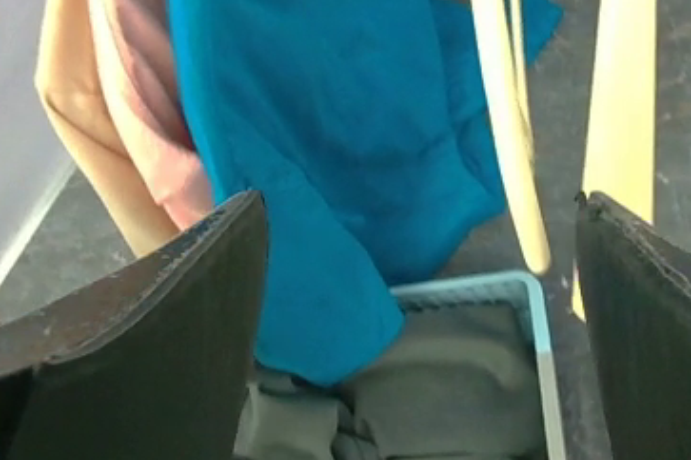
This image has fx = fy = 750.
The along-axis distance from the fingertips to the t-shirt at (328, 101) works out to 24 cm.
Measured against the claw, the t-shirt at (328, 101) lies left.
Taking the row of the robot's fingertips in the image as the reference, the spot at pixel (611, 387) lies below it.
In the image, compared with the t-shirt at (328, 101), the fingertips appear lower.
